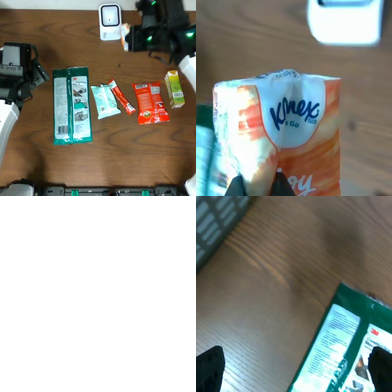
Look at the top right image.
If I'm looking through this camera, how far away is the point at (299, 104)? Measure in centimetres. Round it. 10 cm
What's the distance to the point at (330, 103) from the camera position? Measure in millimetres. 105 mm
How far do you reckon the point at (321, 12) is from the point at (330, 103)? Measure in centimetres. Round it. 28 cm
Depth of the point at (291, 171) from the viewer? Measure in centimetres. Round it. 10 cm
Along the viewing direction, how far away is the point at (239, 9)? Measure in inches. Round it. 19 in
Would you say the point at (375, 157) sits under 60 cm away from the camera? yep
